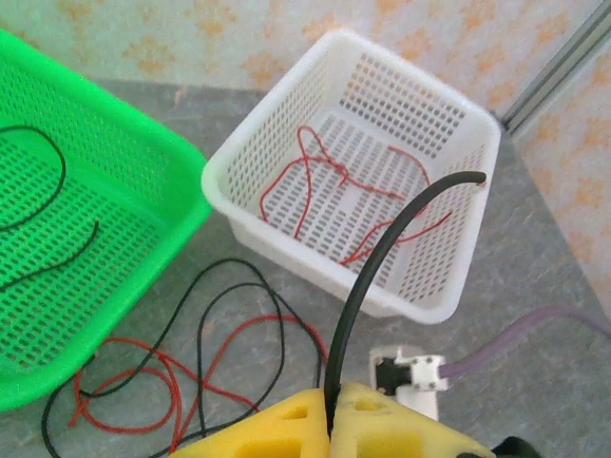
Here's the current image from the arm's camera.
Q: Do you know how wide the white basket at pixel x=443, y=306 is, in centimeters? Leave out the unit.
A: 26.7
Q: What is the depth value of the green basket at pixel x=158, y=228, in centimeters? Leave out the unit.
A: 43.5
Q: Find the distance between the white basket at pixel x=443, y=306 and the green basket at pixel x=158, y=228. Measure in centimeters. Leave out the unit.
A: 29.9
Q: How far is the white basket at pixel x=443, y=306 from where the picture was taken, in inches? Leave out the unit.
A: 15.0
